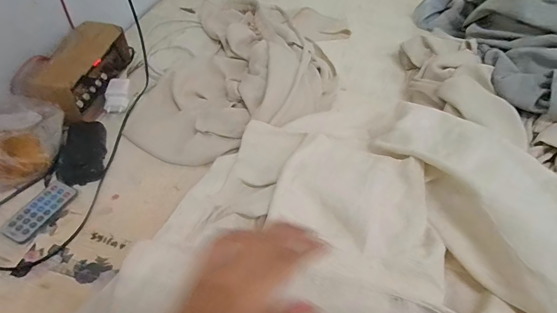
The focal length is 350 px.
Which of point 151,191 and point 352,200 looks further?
point 151,191

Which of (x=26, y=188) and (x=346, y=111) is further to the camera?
(x=346, y=111)

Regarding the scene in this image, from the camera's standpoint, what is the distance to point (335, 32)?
2.433ft

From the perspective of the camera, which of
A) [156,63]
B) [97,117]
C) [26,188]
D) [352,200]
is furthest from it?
[156,63]

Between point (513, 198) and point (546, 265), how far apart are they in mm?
74

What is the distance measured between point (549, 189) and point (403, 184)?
156 mm

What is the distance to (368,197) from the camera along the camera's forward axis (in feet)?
1.342

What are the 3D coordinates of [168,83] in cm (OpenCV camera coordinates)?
(-18.7, -12.3, 58.8)

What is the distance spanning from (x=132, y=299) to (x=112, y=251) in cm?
8.4

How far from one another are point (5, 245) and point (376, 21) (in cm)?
77.1

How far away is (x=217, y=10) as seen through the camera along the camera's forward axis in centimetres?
71.2

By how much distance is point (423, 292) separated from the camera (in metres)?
0.345

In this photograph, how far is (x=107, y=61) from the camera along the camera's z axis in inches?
22.30

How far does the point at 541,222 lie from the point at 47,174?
58.2cm

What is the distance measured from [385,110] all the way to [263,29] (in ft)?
0.940

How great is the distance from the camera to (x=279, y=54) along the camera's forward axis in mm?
585

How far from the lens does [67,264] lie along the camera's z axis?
393 millimetres

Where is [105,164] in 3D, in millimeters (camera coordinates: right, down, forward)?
(-241, 11, 486)

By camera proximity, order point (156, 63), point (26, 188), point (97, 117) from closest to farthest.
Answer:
point (26, 188) < point (97, 117) < point (156, 63)

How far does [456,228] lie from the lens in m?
0.407

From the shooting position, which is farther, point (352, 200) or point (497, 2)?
point (497, 2)

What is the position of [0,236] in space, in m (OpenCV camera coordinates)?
(-0.324, 0.094, 0.405)

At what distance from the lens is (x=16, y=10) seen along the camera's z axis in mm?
494
